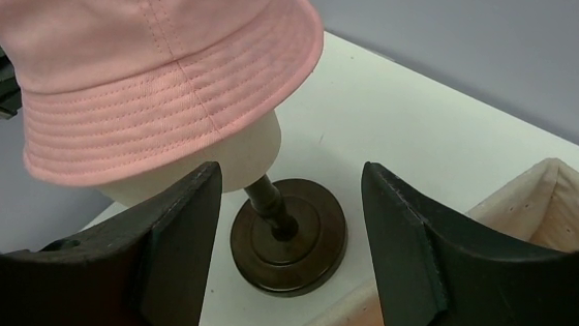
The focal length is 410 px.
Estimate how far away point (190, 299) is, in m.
0.109
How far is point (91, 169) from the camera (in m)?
0.209
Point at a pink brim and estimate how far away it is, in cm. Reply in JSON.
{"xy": [105, 134], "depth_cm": 20.8}
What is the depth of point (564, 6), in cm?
40.9
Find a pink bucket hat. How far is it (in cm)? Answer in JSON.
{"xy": [143, 15], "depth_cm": 19.6}
